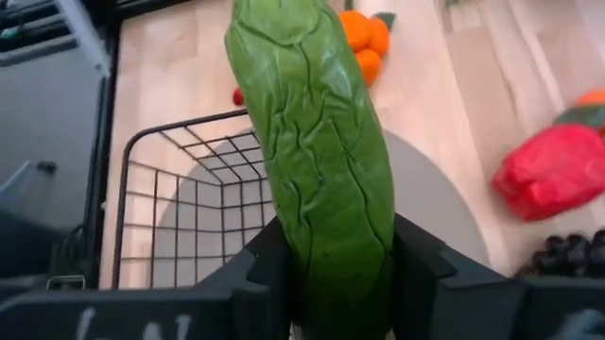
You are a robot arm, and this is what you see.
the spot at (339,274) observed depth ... 0.076 meters
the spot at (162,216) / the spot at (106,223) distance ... 0.089 meters
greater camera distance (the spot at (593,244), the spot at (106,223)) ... the spot at (106,223)
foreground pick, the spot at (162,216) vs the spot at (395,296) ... the spot at (395,296)
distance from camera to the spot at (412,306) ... 0.069 meters
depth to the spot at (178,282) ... 0.365 meters
